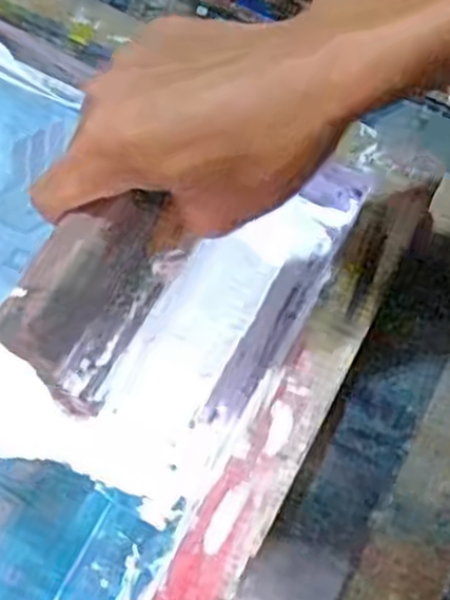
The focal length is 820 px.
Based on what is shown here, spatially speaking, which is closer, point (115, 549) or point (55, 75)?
point (115, 549)

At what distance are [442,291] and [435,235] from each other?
32 millimetres

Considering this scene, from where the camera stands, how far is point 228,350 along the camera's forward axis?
432mm

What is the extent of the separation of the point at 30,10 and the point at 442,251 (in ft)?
0.879

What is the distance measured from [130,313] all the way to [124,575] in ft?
0.425

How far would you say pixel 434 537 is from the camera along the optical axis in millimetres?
422

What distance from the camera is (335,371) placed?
38.8 cm

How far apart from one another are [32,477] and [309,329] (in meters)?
0.155

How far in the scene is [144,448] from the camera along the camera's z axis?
0.419m

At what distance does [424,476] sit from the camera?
1.410ft

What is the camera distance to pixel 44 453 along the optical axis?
0.419 meters

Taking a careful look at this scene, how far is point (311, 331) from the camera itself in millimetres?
396

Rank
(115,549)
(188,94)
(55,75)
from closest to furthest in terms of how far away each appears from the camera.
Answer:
(188,94), (115,549), (55,75)

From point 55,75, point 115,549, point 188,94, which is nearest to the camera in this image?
point 188,94

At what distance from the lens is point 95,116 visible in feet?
0.957

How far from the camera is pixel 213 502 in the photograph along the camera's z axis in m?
0.375

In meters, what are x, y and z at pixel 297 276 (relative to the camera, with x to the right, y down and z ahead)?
(0.038, -0.013, 0.436)

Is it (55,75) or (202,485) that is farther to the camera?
(55,75)

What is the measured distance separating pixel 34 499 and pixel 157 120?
0.713 feet

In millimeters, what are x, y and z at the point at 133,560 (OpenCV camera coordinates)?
(-43, 120, 405)

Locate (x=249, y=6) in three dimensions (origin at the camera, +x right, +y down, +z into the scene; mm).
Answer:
(15, -182, 493)

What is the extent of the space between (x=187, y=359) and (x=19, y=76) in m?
0.194
